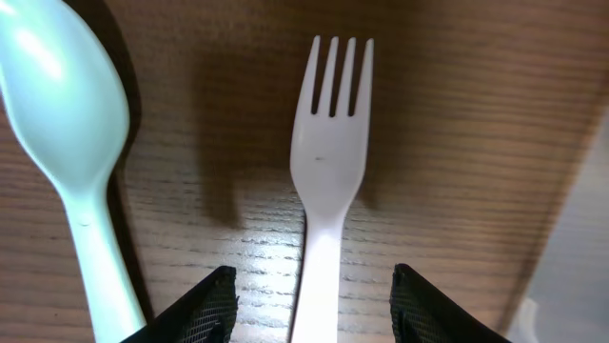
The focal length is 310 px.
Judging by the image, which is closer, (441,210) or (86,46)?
(86,46)

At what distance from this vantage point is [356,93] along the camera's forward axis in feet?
0.341

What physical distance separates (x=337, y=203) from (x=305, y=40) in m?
0.056

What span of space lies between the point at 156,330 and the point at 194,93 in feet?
0.228

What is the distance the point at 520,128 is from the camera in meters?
0.112

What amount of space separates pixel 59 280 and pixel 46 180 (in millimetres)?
39

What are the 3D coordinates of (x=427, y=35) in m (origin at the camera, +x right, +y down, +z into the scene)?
(0.040, -0.045, 0.101)

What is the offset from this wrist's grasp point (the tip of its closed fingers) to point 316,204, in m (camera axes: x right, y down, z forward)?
(0.004, -0.022, 0.016)

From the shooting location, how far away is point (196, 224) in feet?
0.366

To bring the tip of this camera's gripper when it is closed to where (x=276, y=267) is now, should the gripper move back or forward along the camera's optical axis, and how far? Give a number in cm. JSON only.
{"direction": "forward", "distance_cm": 2.4}

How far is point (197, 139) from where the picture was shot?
4.08 inches

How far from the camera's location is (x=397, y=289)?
0.291 ft

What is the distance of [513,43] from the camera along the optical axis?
0.341ft

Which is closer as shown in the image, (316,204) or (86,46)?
(86,46)

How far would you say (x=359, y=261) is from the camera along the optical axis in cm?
12.2

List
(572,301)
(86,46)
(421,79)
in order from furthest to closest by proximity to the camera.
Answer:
(572,301) → (421,79) → (86,46)

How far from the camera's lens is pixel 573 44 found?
0.106 meters

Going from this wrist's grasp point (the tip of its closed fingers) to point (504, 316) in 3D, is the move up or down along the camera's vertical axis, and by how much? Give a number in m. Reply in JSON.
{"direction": "down", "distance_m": 0.030}

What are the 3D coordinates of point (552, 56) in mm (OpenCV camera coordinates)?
(86, -40, 106)

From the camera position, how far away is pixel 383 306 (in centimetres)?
12.8

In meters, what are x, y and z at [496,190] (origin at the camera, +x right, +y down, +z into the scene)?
(0.073, 0.007, 0.118)

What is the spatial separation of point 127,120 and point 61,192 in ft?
0.098

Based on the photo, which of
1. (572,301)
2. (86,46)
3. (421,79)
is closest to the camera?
(86,46)

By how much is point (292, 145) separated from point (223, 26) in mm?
43

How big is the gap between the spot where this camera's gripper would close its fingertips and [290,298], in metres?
0.033
